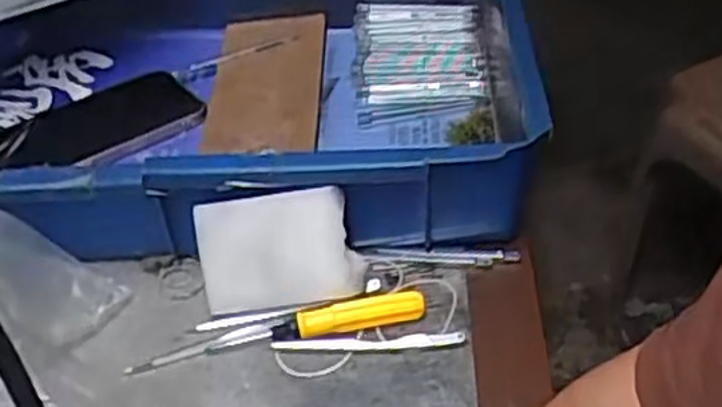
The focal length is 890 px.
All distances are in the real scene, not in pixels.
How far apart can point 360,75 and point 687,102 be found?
50.8 cm

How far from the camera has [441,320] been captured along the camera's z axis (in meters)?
0.475

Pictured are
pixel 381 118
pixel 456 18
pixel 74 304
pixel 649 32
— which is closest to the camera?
pixel 74 304

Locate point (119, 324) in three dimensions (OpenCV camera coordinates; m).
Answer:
(-0.132, 0.066, 0.492)

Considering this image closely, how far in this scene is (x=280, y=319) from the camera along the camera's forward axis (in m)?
0.477

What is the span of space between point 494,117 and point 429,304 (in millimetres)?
162

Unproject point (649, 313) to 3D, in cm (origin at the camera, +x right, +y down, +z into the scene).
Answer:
(40.4, 15.5, 121.6)

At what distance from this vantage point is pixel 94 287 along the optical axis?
0.500m

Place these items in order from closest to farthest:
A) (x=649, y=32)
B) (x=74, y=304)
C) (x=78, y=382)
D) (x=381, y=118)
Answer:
(x=78, y=382)
(x=74, y=304)
(x=381, y=118)
(x=649, y=32)

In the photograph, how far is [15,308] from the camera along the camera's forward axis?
455 millimetres

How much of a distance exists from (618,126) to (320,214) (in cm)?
109.0

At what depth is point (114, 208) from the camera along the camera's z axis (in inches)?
18.88

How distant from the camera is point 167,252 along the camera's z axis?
52.0 cm

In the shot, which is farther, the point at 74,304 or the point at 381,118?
the point at 381,118

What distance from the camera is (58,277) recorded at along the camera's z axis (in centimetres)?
49.3

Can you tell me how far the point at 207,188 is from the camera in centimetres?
47.3

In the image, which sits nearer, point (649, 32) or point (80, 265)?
point (80, 265)

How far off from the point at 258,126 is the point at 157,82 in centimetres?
10.0

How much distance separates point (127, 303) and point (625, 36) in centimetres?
104.5

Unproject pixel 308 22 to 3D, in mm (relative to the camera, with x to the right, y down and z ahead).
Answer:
(-39, -136, 677)

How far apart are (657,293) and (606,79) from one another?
36.6 centimetres

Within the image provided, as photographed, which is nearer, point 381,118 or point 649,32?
point 381,118

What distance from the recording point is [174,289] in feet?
1.681
